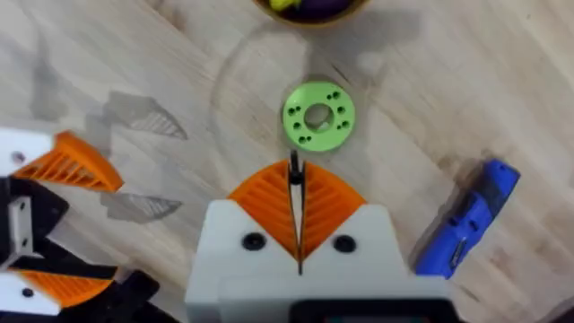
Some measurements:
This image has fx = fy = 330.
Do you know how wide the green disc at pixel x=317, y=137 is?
roughly 8.8 centimetres
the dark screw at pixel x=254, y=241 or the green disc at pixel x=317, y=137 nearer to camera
the dark screw
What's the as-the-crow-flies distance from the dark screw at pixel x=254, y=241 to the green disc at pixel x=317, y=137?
roughly 28.2 centimetres
